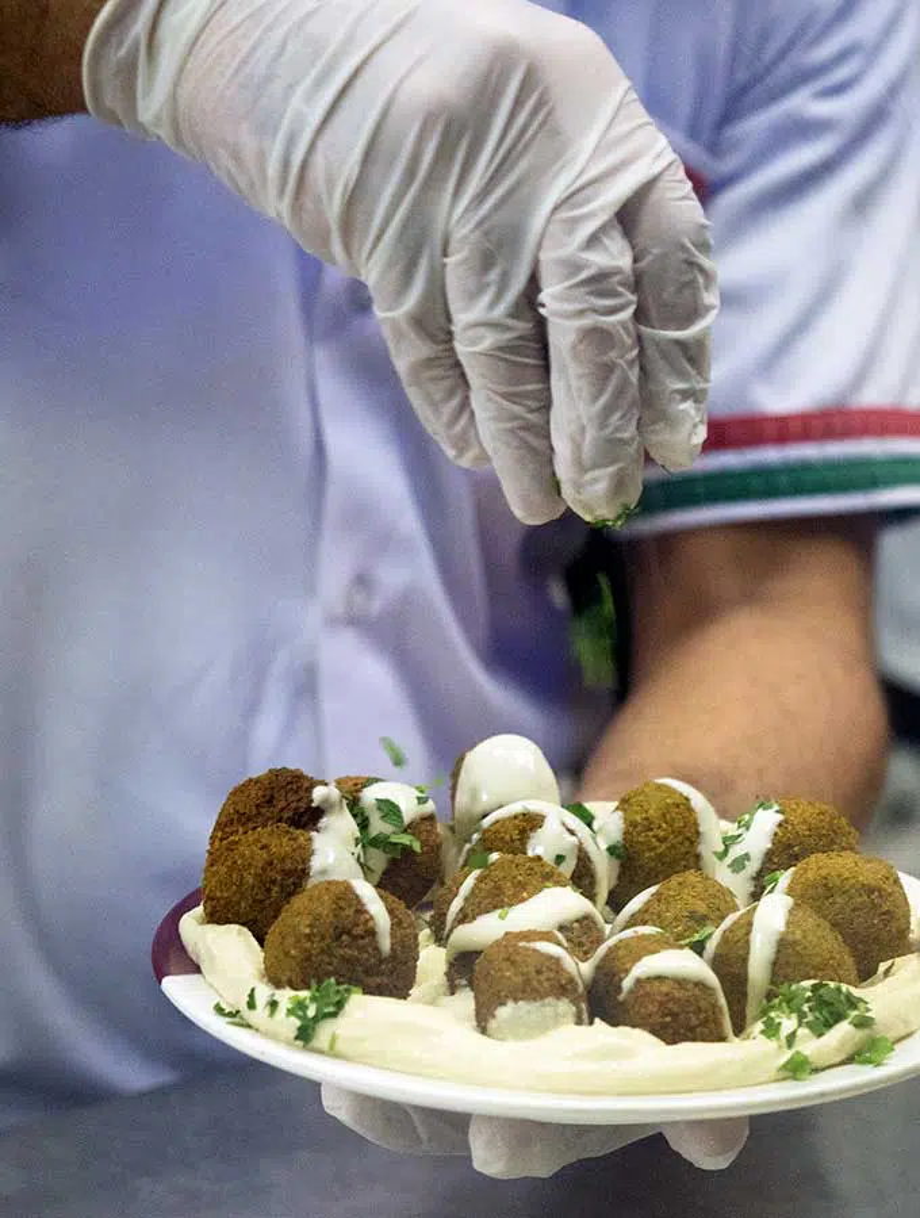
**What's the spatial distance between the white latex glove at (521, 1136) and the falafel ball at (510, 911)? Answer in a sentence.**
The distance from the white latex glove at (521, 1136) to the falafel ball at (510, 911) is 7.1 centimeters.

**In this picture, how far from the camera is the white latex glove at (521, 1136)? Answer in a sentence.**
In this image, the depth of the white latex glove at (521, 1136) is roughly 60.4 centimeters.

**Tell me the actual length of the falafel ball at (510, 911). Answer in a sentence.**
Judging from the image, the falafel ball at (510, 911) is about 4.5 centimeters long.

